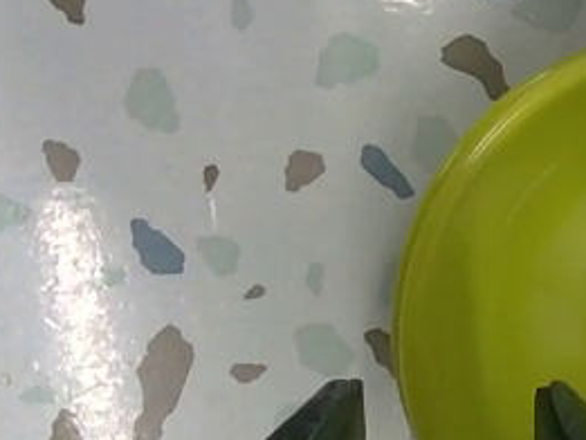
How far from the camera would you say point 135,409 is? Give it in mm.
224 millimeters.

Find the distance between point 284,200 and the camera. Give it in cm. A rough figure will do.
Approximately 22 centimeters.

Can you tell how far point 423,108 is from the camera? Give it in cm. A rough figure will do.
Looks like 22 centimeters.

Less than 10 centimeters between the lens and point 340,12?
No

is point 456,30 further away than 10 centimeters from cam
Yes

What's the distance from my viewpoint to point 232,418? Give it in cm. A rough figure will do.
It's roughly 22 centimeters from the lens.

